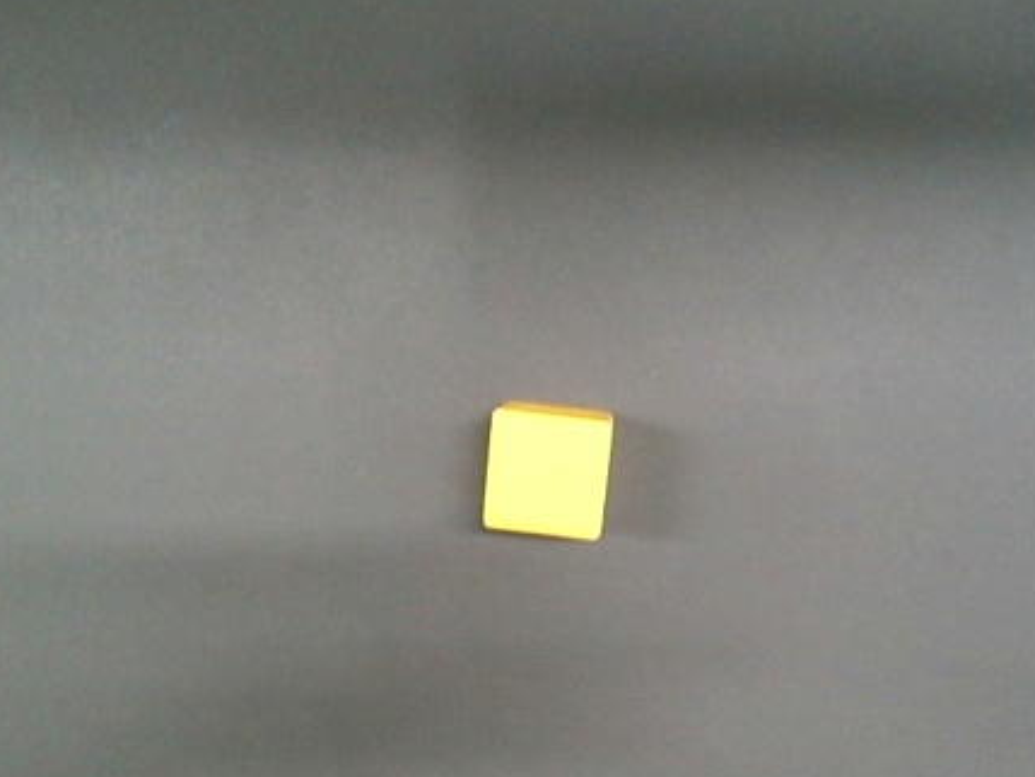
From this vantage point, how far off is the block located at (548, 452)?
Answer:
38.3 cm
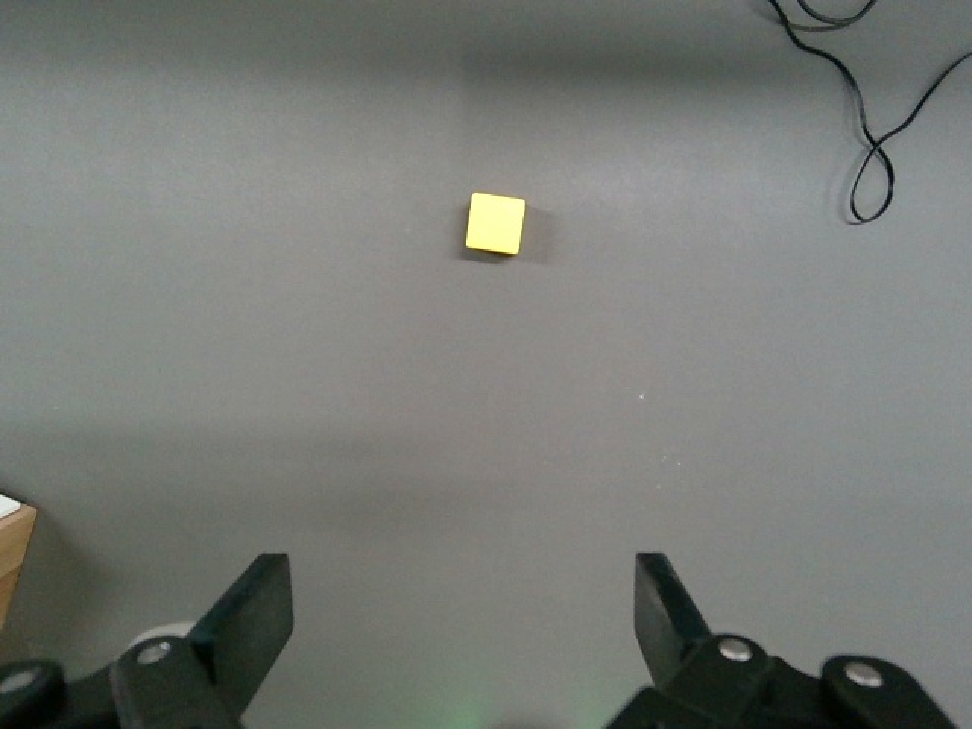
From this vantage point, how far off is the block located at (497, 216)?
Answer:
54.3 cm
